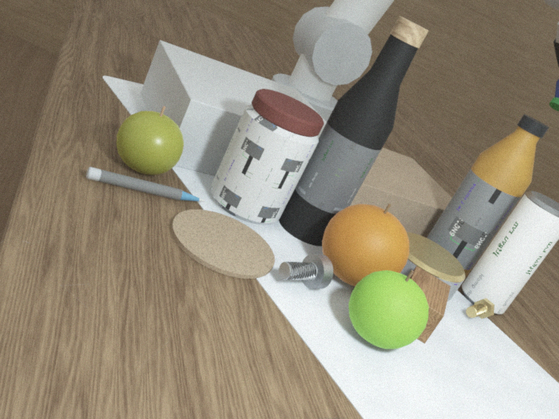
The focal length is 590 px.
Prompt: For this image, determine the depth of the coaster at (x=222, y=244). Use a full sentence.
Response: From the lens, the coaster at (x=222, y=244) is about 20.3 inches away.

Prompt: For the bolt at (x=309, y=271) and the can at (x=515, y=252), which is farther from the camera? Use a full sentence.
Response: Of the bolt at (x=309, y=271) and the can at (x=515, y=252), the one farther from the camera is the can.

Prompt: How far does the camera sit from the point at (x=171, y=130)? Use a full sentence.
Response: The depth of the point at (x=171, y=130) is 21.9 inches.

Prompt: Say how far the can at (x=515, y=252) is from the bolt at (x=309, y=271). Use a full sentence.
Response: From the can at (x=515, y=252) to the bolt at (x=309, y=271) it is 9.7 inches.

Prompt: The coaster at (x=222, y=244) from the point at (x=386, y=174), distance? Use a full sentence.
Response: The vector from the coaster at (x=222, y=244) to the point at (x=386, y=174) has a length of 12.4 inches.

Prompt: How far is the bottle at (x=488, y=194) from me, looking through this camera? Use a full sentence.
Response: Seen from the camera, the bottle at (x=488, y=194) lies at a depth of 25.6 inches.

Prompt: Depth estimate for the point at (x=398, y=148), please. Use a full sentence.
Response: The scene depth at the point at (x=398, y=148) is 45.5 inches.

